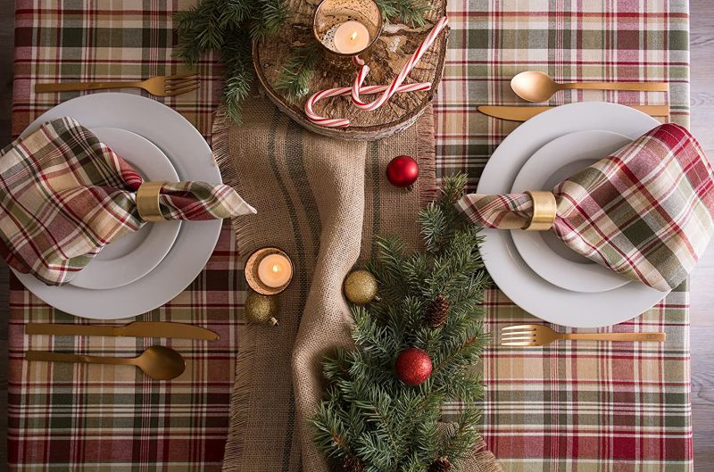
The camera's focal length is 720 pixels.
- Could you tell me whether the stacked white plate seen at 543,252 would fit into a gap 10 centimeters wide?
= no
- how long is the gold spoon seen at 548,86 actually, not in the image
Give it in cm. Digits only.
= 19.3
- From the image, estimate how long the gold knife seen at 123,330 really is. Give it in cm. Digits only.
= 23.9
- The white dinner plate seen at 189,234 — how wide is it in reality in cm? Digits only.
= 25.9
